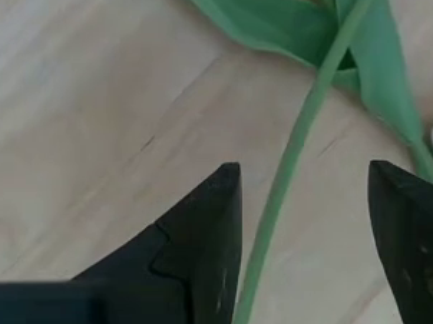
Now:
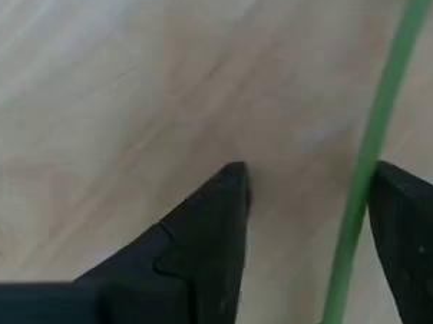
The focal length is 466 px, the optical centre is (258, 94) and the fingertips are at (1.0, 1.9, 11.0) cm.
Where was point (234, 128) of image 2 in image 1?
[165, 187]
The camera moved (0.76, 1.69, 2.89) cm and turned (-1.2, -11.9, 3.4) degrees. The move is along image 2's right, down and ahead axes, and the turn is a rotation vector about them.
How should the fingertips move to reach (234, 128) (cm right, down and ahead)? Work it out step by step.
In image 1: (165, 187)
Lens distortion: small
Without the rotation = (165, 187) rotated by (1.2, 11.9, -3.4) degrees = (268, 178)
Disparity in y = 178 − 128 = 50 px
Pixels from centre = 178 − 94 = 84 px
Depth = (focal length × move down − pixels from centre × move ahead) / disparity = (466 × 1.69 − 84 × 2.89) / 50 = (787.54 − 242.76) / 50 = 544.78 / 50 = 10.9 cm
Right of the camera = (x − centre x) × depth / focal length = (234 − 258) × 10.9 / 466 = -0.6 cm
Down from the camera = (y − centre y) × depth / focal length = (128 − 94) × 10.9 / 466 = 0.8 cm
From the fingertips = (right, down, depth) − fingertips = (-0.6, 0.8, 10.9) − (1.0, 1.9, 11.0) = (-1.6, -1.1, -0.1) cm
Between the fingers? maybe
